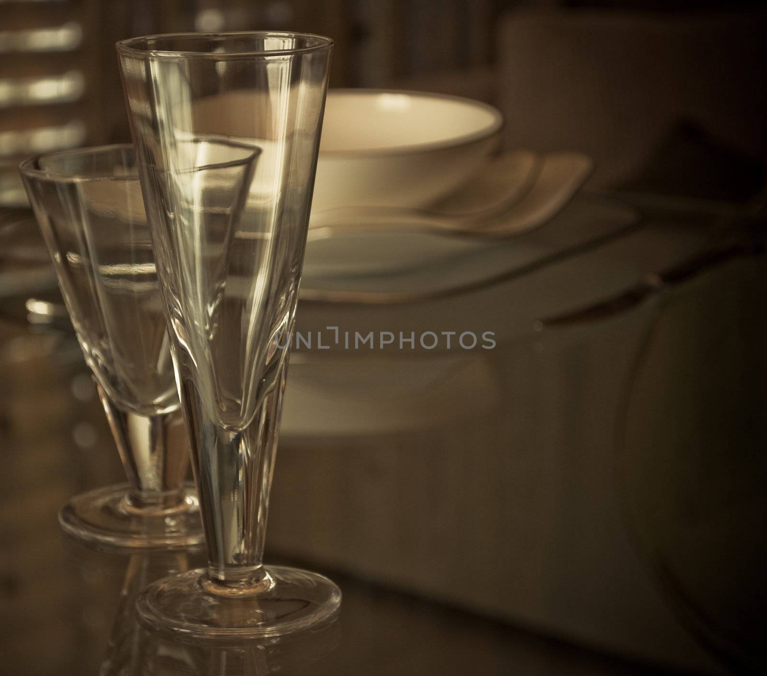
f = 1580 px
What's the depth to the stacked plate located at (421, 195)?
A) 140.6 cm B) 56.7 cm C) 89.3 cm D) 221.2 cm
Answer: C
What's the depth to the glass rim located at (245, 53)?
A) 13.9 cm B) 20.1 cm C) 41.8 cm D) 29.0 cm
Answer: C
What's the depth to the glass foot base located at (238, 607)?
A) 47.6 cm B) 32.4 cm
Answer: A
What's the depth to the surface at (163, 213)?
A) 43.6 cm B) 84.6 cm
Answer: A
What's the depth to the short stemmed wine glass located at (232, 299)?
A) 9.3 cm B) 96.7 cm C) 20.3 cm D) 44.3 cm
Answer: D
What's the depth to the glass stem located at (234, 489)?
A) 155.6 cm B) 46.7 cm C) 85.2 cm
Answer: B
